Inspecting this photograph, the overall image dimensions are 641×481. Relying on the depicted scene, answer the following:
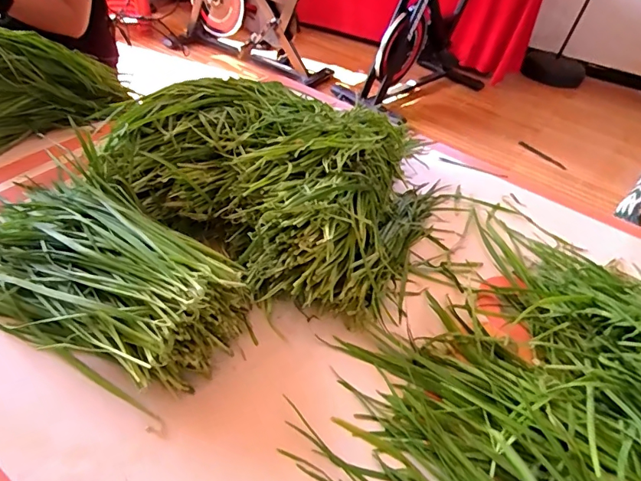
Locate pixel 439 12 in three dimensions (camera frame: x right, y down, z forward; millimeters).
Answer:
(633, -1226, 2481)

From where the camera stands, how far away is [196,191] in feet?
1.642

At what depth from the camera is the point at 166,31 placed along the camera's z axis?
246.5 centimetres

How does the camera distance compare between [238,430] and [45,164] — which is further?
[45,164]

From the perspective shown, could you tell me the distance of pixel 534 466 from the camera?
391 millimetres

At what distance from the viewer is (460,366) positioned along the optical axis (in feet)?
1.497

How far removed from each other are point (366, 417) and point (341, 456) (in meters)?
0.043

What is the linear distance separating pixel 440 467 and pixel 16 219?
0.496 m

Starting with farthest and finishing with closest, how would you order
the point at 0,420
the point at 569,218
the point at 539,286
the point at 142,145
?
the point at 569,218
the point at 539,286
the point at 142,145
the point at 0,420

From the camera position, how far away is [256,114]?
1.865 ft

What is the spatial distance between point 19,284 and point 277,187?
0.895 ft

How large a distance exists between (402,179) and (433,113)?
74.39 inches

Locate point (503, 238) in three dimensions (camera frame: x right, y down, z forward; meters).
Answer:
(0.250, -0.003, 0.641)

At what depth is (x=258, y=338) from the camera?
45.3cm

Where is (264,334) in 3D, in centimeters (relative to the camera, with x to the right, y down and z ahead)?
(-5.8, 9.6, 45.6)

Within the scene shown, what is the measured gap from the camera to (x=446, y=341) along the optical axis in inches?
18.80

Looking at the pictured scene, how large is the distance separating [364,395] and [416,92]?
2.533 metres

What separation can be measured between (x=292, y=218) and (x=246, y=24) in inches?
97.23

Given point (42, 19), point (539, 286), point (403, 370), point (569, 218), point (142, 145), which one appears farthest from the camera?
point (42, 19)

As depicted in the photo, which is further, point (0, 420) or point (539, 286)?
point (539, 286)

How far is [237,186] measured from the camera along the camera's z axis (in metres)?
0.493

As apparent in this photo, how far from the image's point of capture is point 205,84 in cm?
57.2

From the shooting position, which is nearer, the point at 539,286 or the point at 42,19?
the point at 539,286
